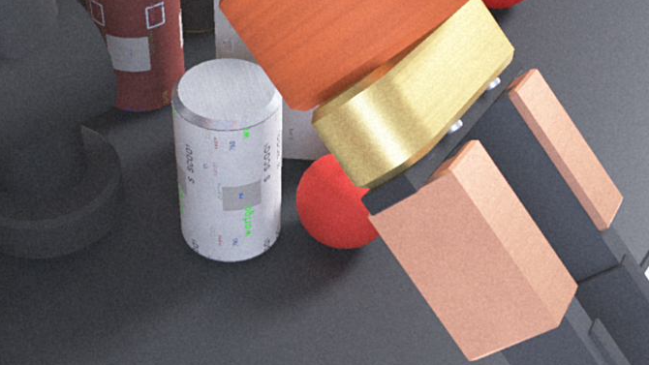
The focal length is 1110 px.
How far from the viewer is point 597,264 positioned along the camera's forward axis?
13.45 inches

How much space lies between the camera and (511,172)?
1.119ft

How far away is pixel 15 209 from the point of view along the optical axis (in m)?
0.70

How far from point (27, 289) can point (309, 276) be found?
180 mm

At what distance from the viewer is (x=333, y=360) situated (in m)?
0.67

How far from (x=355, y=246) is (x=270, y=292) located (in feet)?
0.21

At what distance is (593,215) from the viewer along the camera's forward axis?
33.6 cm

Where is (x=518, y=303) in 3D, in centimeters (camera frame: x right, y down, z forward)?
(5.1, 3.2, 29.2)

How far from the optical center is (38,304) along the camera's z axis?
0.69 meters

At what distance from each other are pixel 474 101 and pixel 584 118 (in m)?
0.55

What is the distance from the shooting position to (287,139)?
2.569ft

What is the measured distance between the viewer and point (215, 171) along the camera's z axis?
2.171ft

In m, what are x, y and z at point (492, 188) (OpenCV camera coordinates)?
(0.045, 0.002, 0.295)

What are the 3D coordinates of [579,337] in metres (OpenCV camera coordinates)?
(0.069, 0.042, 0.302)

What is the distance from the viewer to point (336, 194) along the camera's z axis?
0.69 meters
